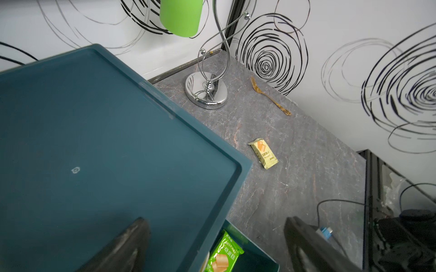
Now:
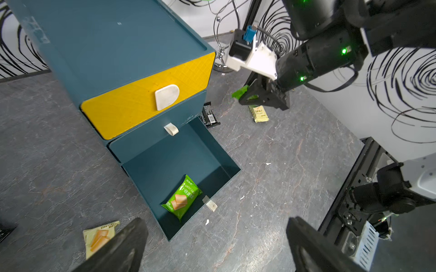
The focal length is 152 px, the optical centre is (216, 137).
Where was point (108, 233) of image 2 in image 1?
out of view
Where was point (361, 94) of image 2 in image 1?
[356, 110]
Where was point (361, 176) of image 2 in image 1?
[377, 203]
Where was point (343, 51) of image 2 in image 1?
moved
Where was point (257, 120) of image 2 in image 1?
[266, 166]
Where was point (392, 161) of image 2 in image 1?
[394, 173]
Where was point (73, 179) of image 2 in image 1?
out of view
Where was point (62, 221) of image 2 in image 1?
out of view
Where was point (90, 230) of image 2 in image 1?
out of view
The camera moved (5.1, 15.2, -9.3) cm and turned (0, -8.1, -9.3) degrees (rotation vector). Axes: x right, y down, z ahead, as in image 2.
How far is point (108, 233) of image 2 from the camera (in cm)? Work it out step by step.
In image 1: out of view, so can't triangulate
Depth: about 26.3 cm
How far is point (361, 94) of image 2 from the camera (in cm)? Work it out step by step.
In image 1: (356, 110)
Lens distortion: small
With the camera's turn undone = (356, 110) rotated by (0, 8.1, 9.3) degrees = (405, 134)
Parallax in x = 405 - 361 = 44 px
Pixels from centre = 405 - 216 = 189 px
Depth = (focal length * move right - pixels from centre * move ahead) / parallax = (152 * 5.1 - 189 * (-9.3)) / 44 = (775.2 - (-1757.7)) / 44 = 2532.9 / 44 = 57.6 cm
